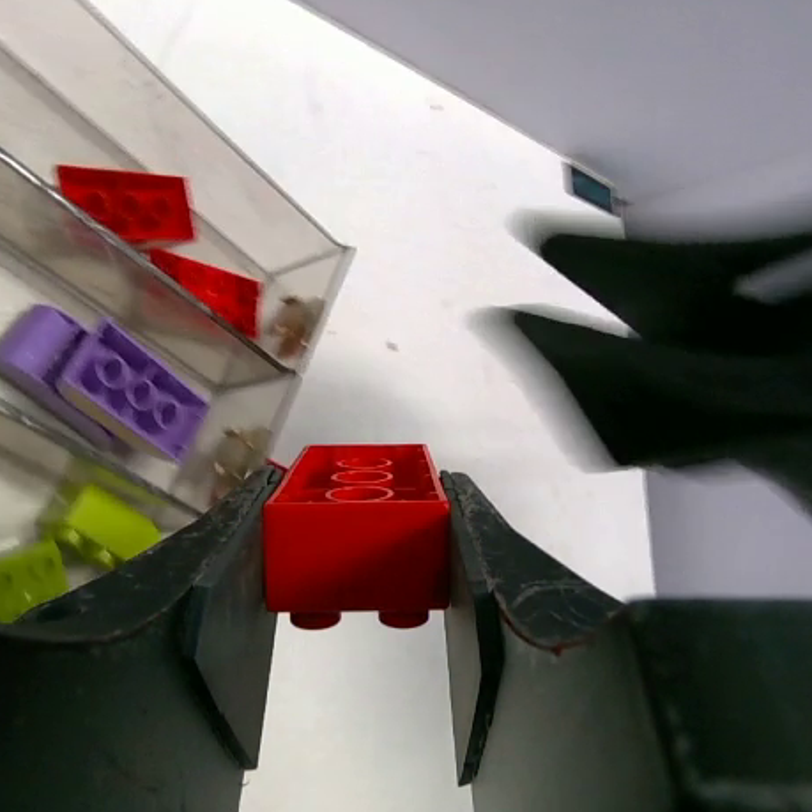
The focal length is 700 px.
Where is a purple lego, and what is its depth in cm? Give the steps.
Position in the image: (112, 379)
Edge pixels: (76, 349), (190, 445)
Size in the image = sqrt((190 - 76)^2 + (445 - 349)^2) = 149 px
Physical size ≈ 6.4 cm
Depth = focal length * physical size / size in the image = 700 * 6.4 / 149 = 30.1 cm
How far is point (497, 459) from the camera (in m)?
0.552
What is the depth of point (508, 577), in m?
0.087
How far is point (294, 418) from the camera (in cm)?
40.7
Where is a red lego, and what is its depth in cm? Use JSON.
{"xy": [356, 517], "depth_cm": 11.9}
